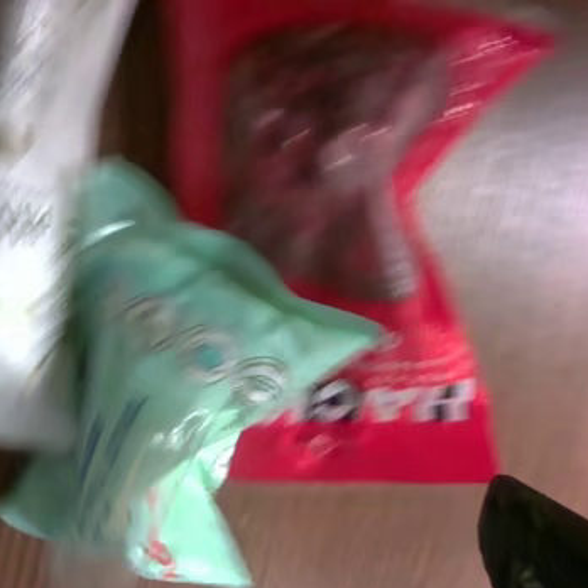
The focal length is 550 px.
Query: What's the approach distance from the fingertips to the pale green packet located at 208,345? In inches, please. Roughly is fine. Number only.
Result: 2
